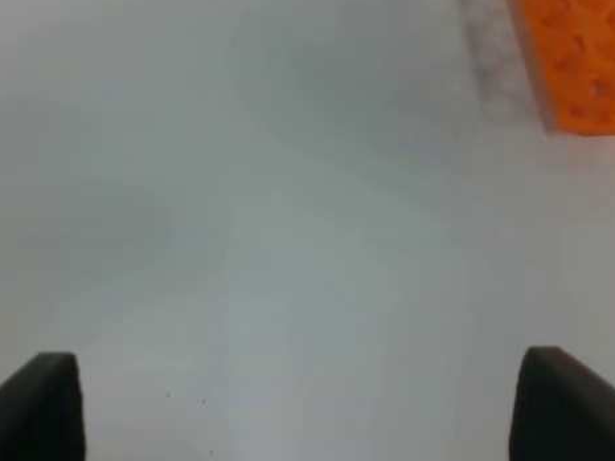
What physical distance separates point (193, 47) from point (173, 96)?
39 mm

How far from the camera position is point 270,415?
1.171 feet

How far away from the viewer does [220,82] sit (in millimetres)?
456

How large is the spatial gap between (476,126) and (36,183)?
241 millimetres

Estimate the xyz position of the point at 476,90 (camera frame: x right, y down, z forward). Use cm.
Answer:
(9.7, -8.1, 46.6)

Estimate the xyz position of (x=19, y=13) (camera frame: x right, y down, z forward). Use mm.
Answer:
(-172, -129, 474)

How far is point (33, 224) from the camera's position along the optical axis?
40.1cm

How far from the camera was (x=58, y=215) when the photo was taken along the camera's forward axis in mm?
404

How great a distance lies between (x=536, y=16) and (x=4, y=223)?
0.316m

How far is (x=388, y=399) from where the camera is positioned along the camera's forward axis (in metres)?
0.366

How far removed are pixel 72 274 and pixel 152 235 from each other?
44 mm

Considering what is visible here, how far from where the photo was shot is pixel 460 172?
435 millimetres

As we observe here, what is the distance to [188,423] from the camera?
1.154 feet

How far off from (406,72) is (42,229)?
0.223m

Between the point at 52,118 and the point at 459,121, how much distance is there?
22.6cm

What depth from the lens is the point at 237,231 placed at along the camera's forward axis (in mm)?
406

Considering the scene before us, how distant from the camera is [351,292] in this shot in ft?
1.290

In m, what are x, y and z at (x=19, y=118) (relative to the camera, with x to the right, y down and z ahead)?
(-0.158, -0.061, 0.435)
